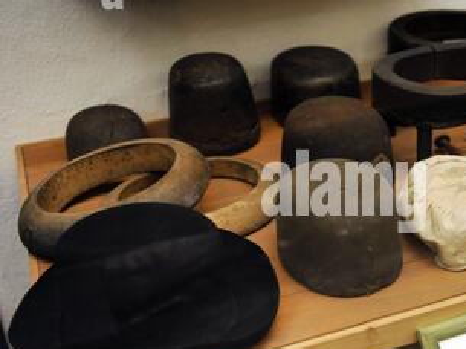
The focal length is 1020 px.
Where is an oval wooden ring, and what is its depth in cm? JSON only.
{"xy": [109, 170], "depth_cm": 152.9}
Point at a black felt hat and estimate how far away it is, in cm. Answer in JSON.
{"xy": [147, 296], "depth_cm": 119.8}
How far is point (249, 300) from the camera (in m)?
1.264
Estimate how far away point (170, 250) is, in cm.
121.6
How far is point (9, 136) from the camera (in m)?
1.667
